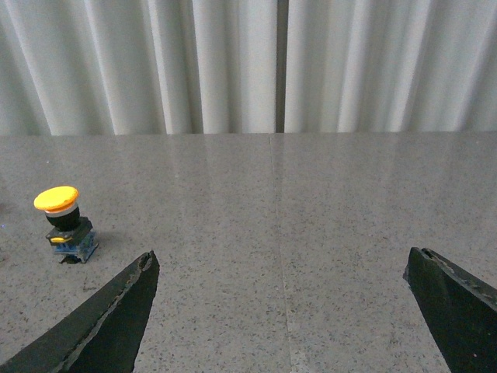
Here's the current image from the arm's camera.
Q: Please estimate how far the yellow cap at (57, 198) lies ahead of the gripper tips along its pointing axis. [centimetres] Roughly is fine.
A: 17 cm.
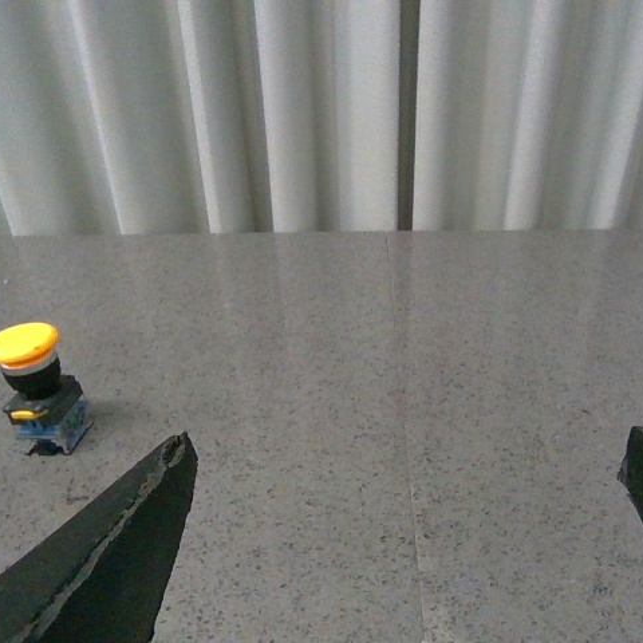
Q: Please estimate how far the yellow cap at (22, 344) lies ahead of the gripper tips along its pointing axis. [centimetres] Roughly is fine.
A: 17 cm.
